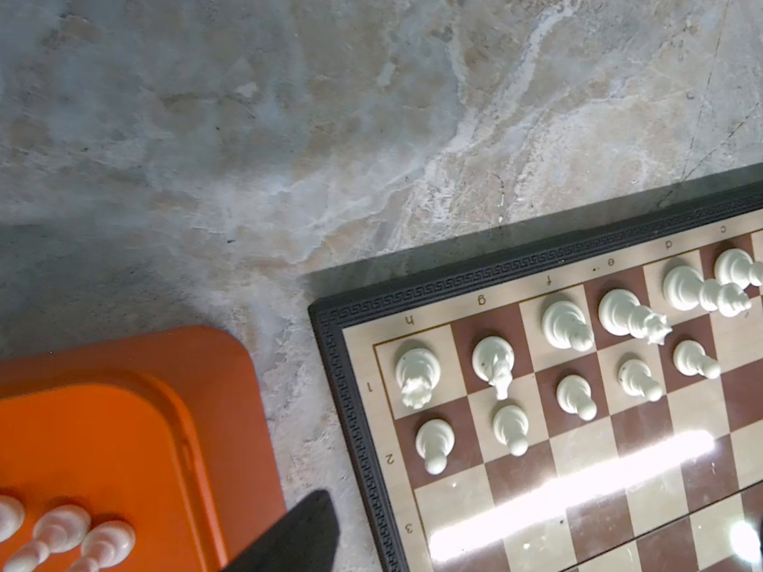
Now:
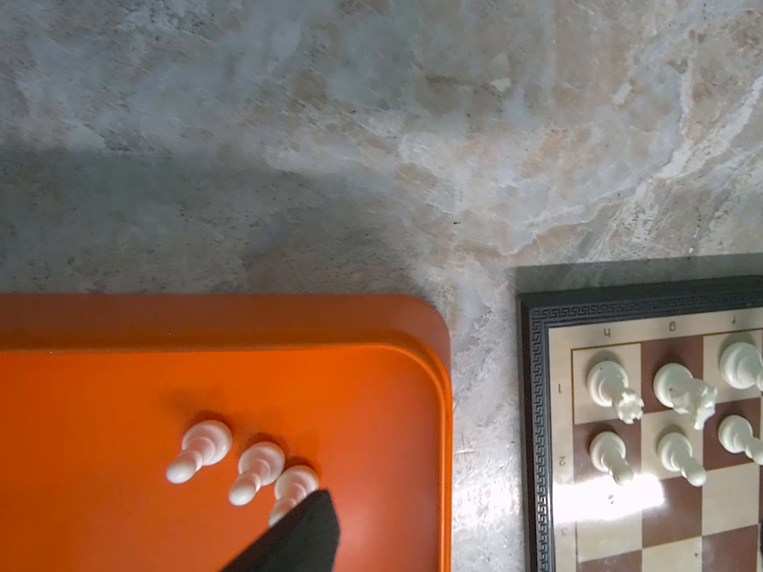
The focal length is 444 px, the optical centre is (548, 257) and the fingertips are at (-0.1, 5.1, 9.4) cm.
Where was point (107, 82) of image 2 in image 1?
out of view
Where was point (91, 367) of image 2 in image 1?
out of view
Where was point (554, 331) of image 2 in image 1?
[348, 331]
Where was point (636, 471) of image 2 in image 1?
[474, 453]
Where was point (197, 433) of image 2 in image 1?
out of view
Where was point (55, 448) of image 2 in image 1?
out of view
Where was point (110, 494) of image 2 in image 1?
out of view
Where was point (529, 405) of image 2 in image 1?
[340, 410]
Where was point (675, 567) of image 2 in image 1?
[541, 539]
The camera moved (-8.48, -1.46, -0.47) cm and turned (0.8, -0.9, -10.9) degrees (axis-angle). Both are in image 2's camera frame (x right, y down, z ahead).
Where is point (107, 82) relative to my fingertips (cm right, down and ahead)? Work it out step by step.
Match in image 1: out of view, so can't triangulate
Estimated depth: about 15.7 cm
Right of the camera: about -15.7 cm
Down from the camera: about -5.8 cm
From the fingertips = (right, down, depth) - fingertips = (-15.7, -5.8, 15.7) - (-0.1, 5.1, 9.4) = (-15.6, -10.9, 6.3) cm
Between the fingers? no
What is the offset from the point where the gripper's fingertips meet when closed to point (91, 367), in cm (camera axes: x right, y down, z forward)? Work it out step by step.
Match in image 1: out of view, so can't triangulate
Estimated depth: about 16.3 cm
Right of the camera: about -16.9 cm
Down from the camera: about 3.8 cm
From the fingertips = (right, down, depth) - fingertips = (-16.9, 3.8, 16.3) - (-0.1, 5.1, 9.4) = (-16.8, -1.3, 6.9) cm
Between the fingers? no
